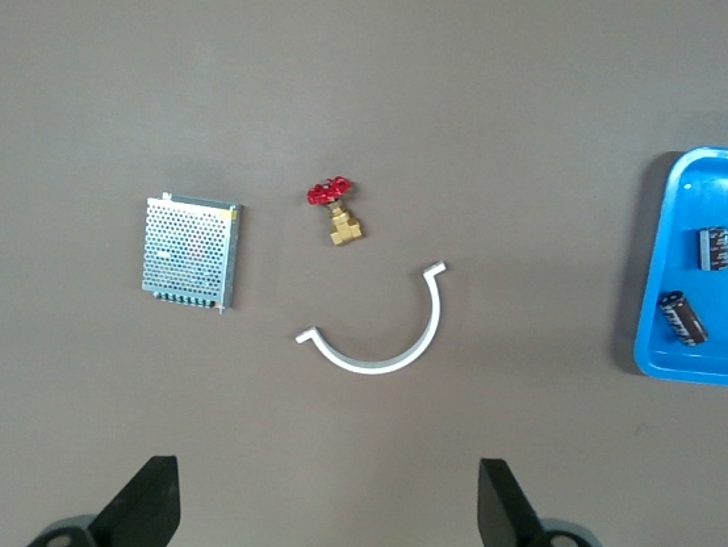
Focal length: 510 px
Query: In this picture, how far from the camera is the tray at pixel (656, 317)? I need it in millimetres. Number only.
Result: 605
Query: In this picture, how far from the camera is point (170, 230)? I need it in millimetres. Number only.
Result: 597
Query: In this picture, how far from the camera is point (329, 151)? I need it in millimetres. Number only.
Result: 604
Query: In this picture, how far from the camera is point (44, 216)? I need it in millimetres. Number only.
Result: 636
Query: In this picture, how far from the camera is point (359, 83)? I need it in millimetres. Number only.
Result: 591
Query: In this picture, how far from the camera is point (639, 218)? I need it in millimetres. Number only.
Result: 596
